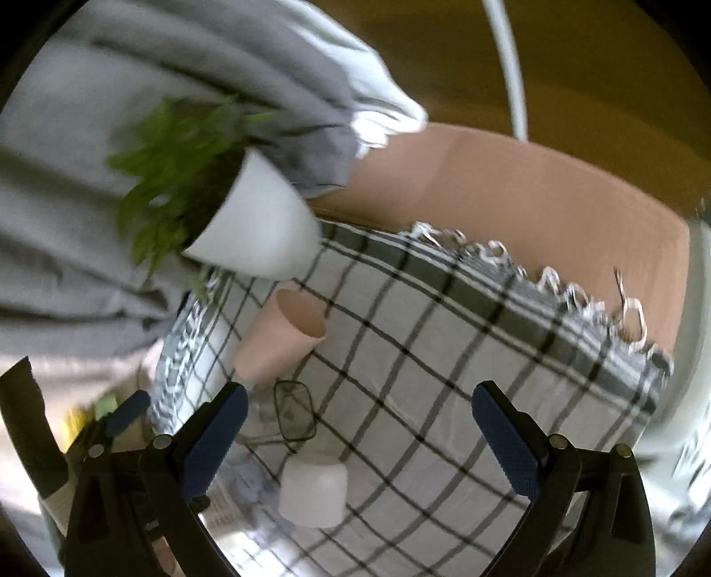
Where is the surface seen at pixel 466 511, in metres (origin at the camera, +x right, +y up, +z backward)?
(0.097, -0.188, -0.181)

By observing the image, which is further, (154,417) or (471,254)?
(154,417)

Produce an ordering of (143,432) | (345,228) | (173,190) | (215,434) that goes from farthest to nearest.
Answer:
(143,432), (345,228), (173,190), (215,434)

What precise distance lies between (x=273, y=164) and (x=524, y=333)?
41.4cm

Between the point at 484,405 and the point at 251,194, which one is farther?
the point at 251,194

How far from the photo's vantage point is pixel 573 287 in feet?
0.612

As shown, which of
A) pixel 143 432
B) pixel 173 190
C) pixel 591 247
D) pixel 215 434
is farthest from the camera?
pixel 143 432

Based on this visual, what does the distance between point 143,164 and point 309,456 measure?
0.305m

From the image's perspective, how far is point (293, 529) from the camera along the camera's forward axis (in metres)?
0.253

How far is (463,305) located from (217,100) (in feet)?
1.196

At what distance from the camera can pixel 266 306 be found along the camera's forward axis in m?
0.268

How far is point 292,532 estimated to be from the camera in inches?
9.98

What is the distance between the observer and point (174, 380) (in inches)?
16.84

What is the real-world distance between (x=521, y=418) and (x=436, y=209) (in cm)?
25.9

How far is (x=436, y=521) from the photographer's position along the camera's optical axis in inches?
7.47

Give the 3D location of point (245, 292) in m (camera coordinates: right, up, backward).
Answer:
(-0.177, 0.020, -0.403)

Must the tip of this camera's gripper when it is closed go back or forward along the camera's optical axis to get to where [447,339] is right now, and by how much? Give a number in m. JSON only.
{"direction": "forward", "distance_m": 0.110}

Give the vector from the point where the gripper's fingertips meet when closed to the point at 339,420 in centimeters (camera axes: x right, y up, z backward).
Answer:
(-2.2, -8.6, -14.1)

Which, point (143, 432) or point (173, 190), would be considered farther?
point (143, 432)

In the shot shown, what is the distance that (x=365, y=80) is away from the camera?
275mm

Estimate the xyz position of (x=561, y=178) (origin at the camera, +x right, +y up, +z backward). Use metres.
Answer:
(0.224, 0.140, -0.218)

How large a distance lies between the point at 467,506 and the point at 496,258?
233 millimetres

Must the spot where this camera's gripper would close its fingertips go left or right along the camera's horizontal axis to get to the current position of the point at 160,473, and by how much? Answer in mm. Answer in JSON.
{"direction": "left", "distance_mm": 56}

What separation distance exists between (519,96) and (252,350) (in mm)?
408

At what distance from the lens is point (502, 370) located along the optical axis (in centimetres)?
20.7

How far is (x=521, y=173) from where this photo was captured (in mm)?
244

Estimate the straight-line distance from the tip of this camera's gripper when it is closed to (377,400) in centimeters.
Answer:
14.1
